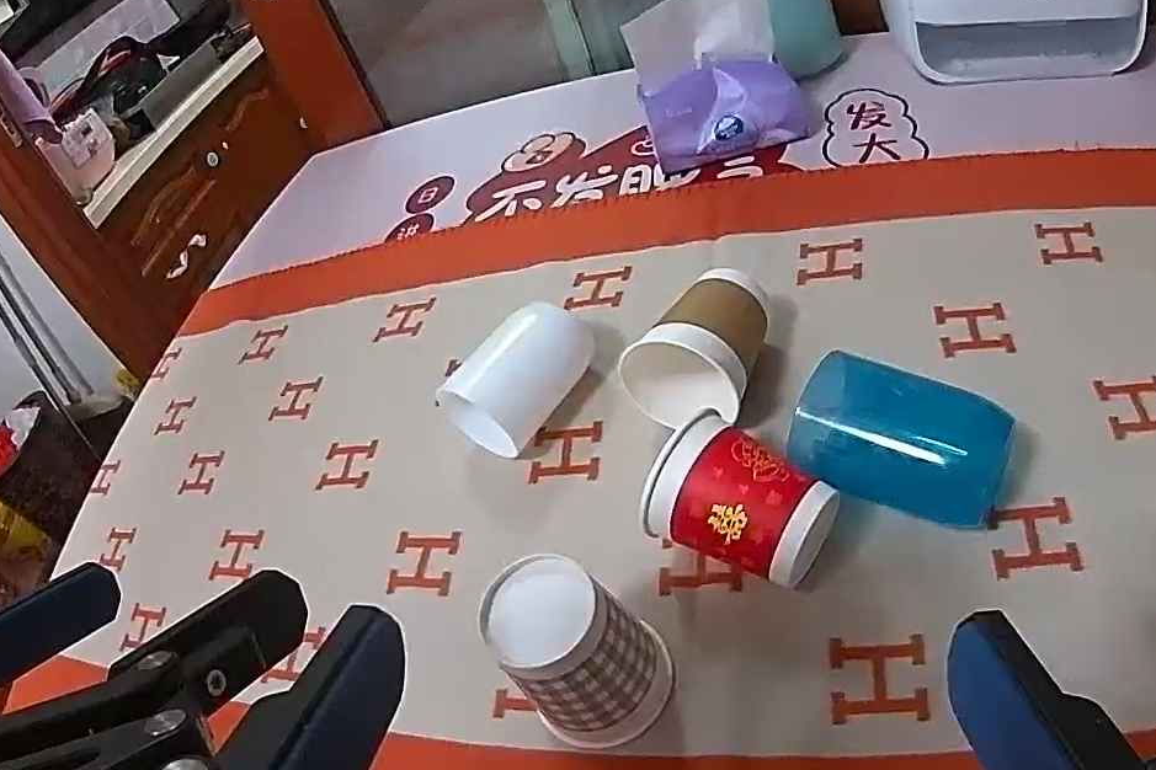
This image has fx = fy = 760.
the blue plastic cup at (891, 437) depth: 14 inches
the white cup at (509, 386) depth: 18 inches
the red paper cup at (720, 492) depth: 14 inches
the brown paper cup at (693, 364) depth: 17 inches
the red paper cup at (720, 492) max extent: 3 inches
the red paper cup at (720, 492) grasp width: 2 inches
